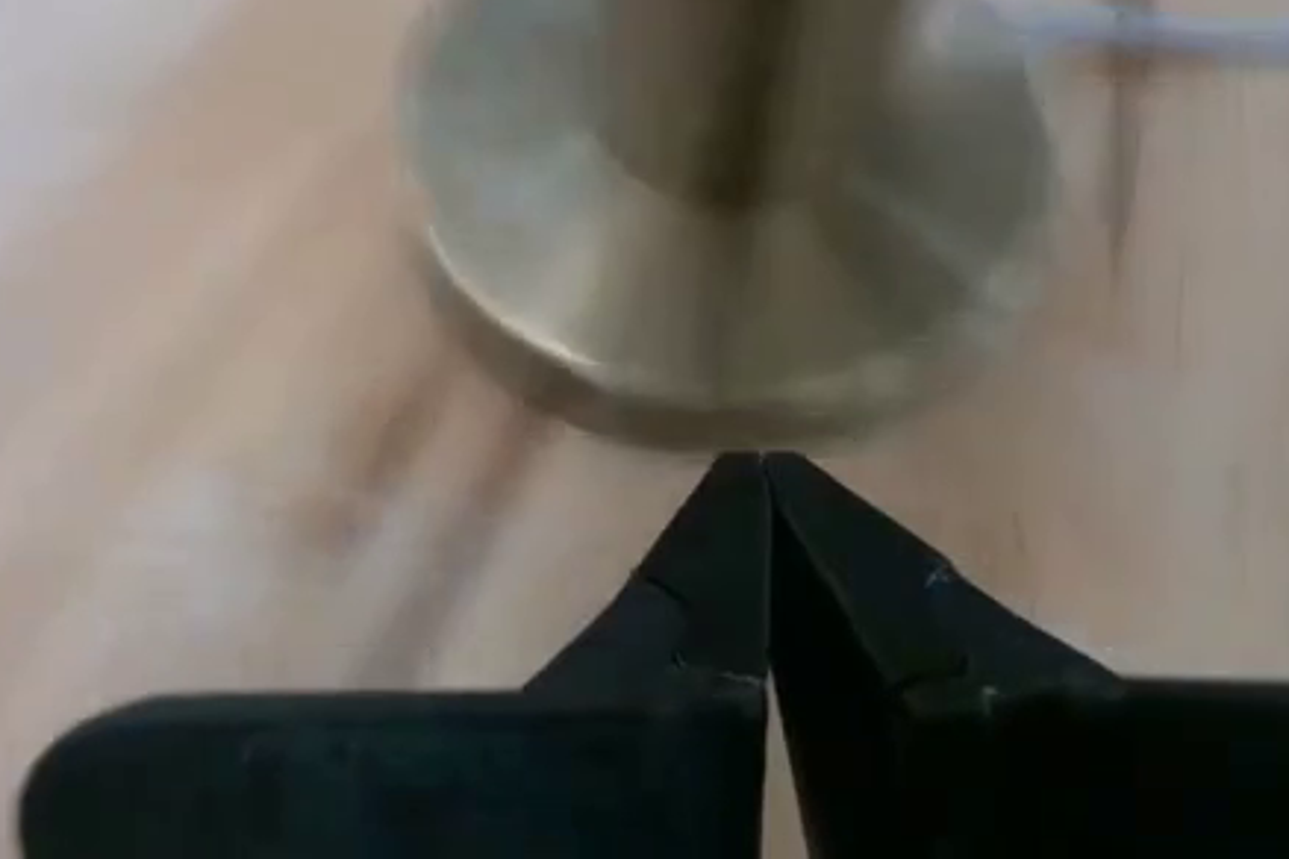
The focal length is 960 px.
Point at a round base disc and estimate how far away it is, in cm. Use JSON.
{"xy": [713, 328], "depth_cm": 12.9}
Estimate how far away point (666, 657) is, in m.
0.061
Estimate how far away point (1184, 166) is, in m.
0.162
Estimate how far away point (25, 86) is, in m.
0.155
